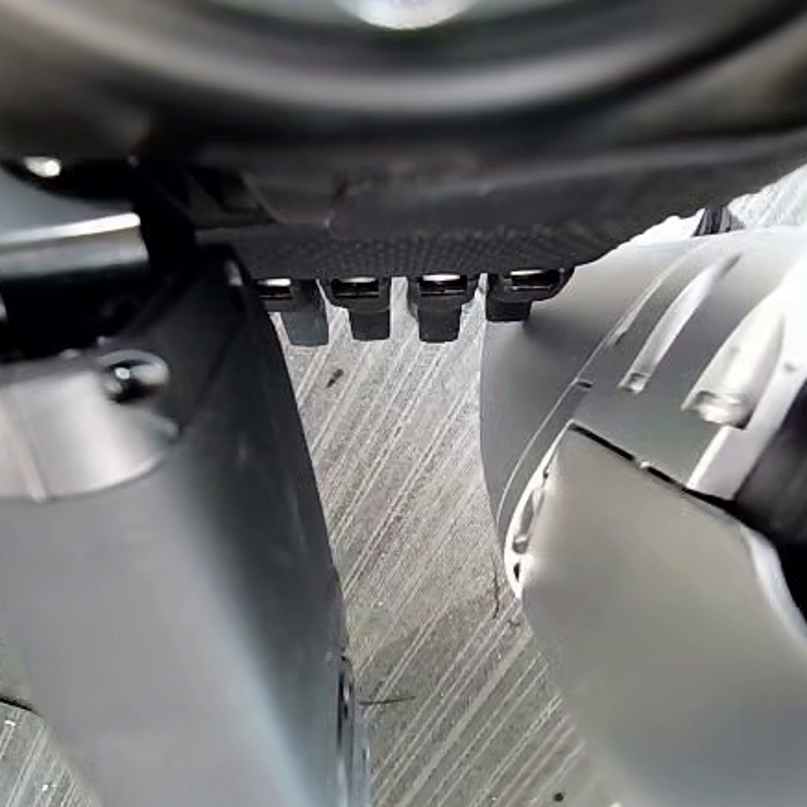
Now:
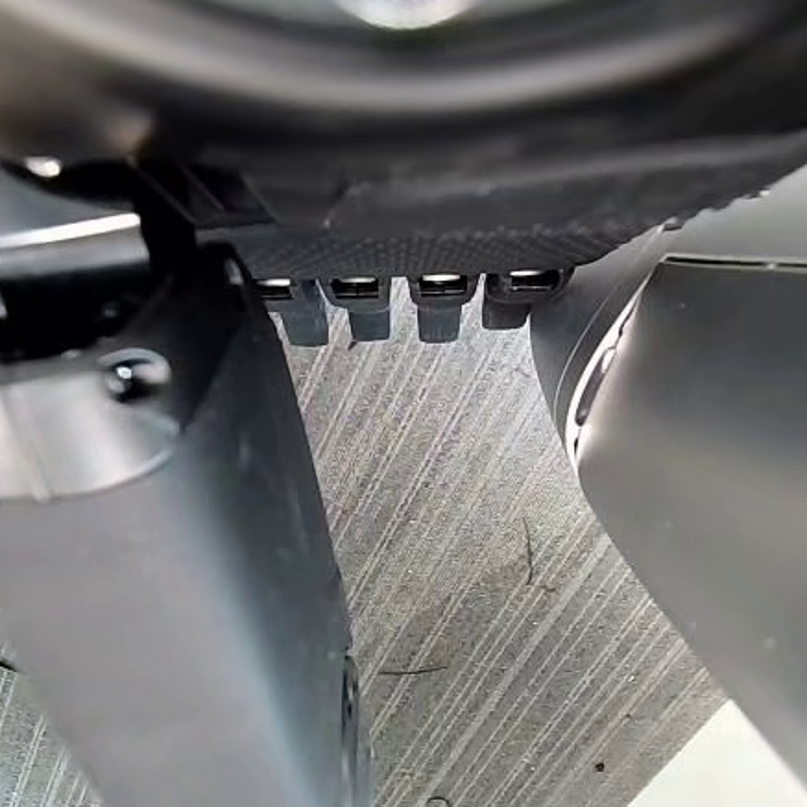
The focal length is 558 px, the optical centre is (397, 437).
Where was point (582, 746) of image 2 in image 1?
[542, 777]
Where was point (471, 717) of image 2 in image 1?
[436, 747]
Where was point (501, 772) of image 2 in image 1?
[462, 802]
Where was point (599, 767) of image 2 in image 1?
[558, 797]
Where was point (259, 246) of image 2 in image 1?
on the gripper
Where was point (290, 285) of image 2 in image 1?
on the gripper
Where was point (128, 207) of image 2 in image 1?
on the gripper
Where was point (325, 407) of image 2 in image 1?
hidden
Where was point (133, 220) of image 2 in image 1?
on the gripper
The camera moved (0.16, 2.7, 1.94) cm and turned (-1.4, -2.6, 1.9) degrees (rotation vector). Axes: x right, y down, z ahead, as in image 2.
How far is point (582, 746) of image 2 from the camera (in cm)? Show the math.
Match in image 1: (542, 777)
Lens distortion: small
Corrected for the turn = (542, 777) rotated by (1.4, 2.6, -1.9) degrees = (578, 758)
Parallax in y = 758 - 746 = 12 px
Pixels from centre = 758 - 437 = 321 px
Depth = (focal length · move down - pixels from centre · move ahead) / parallax = (558 · 2.7 - 321 · 1.94) / 12 = (1506.6 - 622.74) / 12 = 883.86 / 12 = 73.7 cm
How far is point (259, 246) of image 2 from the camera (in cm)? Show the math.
Match in image 1: it moves with the camera, so can't triangulate
Estimated depth ≈ 7.3 cm
